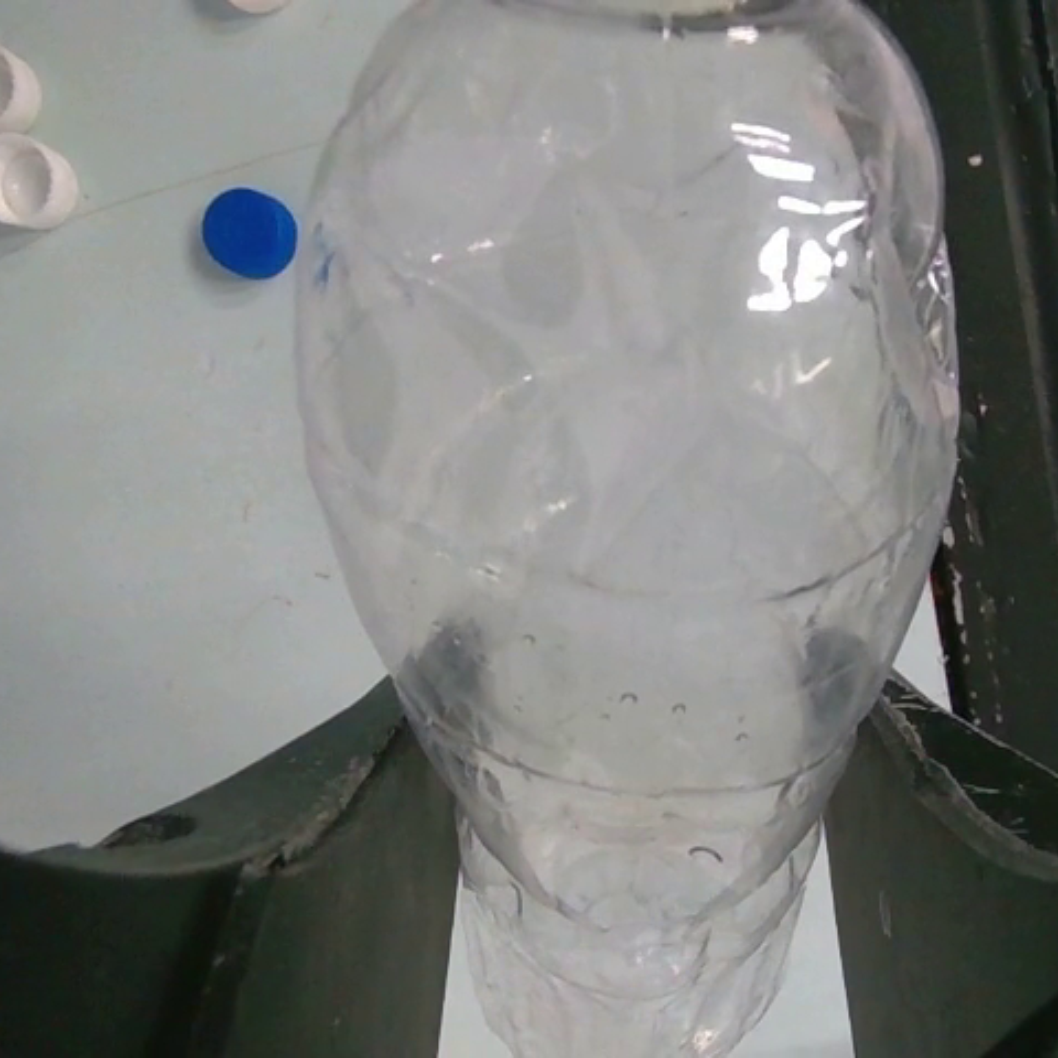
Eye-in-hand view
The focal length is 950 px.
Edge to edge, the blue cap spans 3.2 centimeters.
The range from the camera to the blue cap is 33.2 centimeters.
